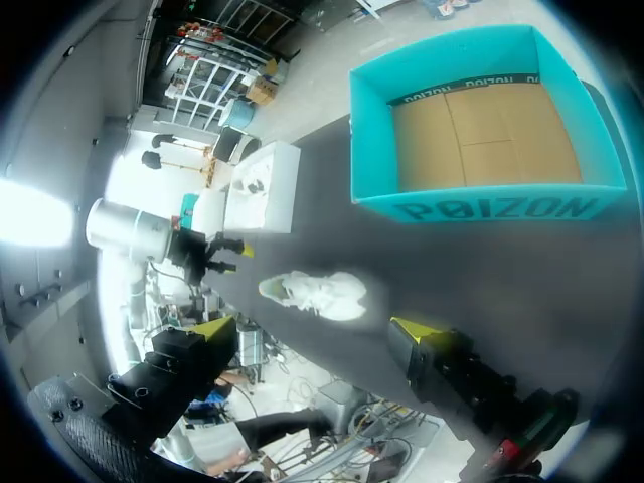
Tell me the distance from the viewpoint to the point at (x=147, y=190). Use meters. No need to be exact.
3.23 m
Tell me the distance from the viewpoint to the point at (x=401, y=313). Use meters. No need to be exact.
0.37 m
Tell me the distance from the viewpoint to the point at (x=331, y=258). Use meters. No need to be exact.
0.53 m
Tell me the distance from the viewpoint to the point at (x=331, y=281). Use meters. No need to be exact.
0.44 m
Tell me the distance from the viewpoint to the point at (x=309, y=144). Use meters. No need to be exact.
0.64 m
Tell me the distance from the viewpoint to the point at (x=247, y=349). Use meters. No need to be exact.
1.96 m
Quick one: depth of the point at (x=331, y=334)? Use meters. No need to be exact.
0.50 m
